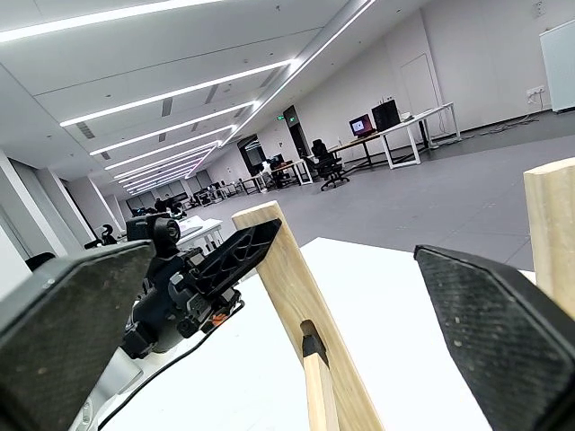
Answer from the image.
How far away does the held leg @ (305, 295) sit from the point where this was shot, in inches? around 8 inches
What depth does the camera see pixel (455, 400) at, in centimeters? around 28 centimeters
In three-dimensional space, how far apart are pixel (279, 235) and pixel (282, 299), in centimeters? around 5 centimeters
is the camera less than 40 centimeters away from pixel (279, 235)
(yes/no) yes
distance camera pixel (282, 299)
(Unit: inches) around 8 inches
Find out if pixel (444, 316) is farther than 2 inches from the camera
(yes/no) yes
